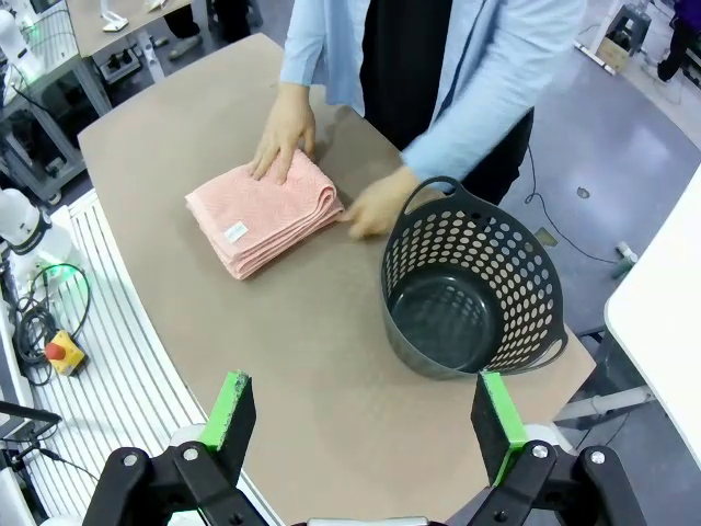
sensor-to-surface at [248, 22] distance (inches):
81.1
sensor-to-surface at [440, 36] distance (inches):
22.2
sensor-to-surface at [129, 60] distance (inches):
89.4
